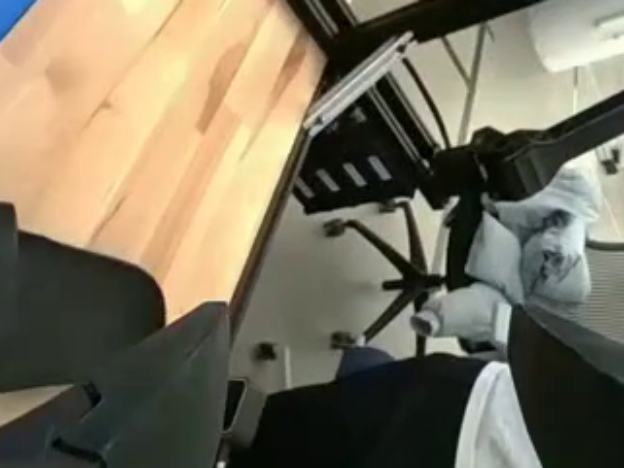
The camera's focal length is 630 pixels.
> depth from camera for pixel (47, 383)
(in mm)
~373 mm
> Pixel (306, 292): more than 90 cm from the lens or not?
yep
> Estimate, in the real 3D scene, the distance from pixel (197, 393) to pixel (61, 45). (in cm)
~42.4 cm
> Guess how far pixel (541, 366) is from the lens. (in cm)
~9.3 cm
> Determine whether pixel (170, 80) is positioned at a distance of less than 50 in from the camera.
yep
